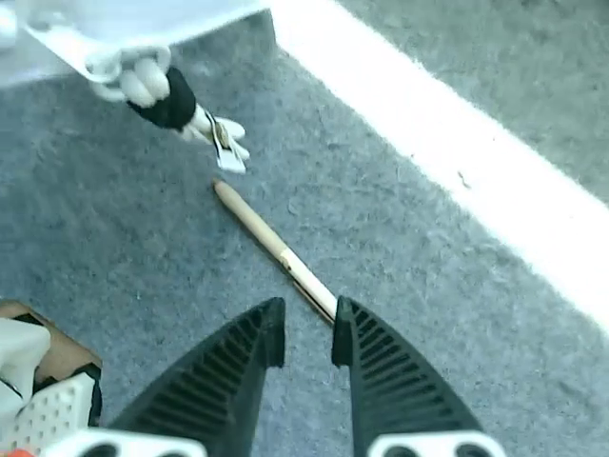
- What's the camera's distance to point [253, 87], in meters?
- 0.287 m
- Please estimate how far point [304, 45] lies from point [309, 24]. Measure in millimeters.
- 15 mm
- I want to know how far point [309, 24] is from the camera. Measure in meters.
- 0.289 m
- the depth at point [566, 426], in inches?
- 11.0 in
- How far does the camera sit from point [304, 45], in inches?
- 11.4 in
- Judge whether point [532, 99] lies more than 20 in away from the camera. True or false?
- false
